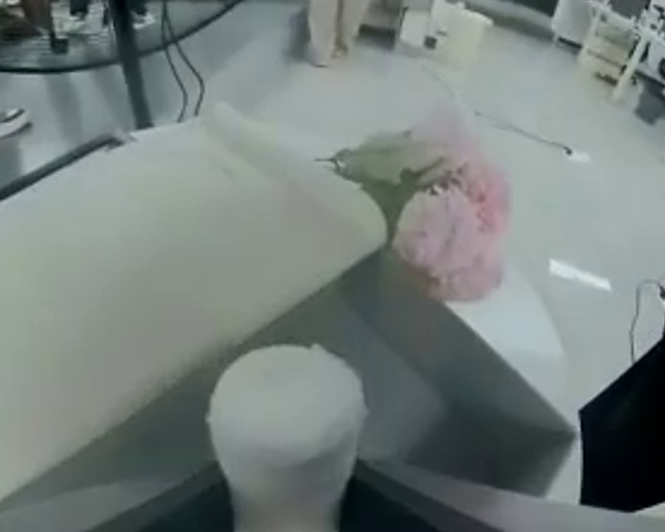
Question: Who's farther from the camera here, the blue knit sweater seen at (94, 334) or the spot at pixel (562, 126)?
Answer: I can't find the blue knit sweater in this picture.

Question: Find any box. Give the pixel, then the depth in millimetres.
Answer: (490, 374), 152 mm

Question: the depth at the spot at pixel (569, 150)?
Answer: roughly 1828 mm

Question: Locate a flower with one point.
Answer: (454, 227)

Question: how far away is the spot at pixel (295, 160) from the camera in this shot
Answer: roughly 181 mm

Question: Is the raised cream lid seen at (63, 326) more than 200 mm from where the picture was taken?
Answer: no

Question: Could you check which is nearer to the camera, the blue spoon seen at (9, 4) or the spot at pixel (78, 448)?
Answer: This image doesn't seem to have a blue spoon in it.

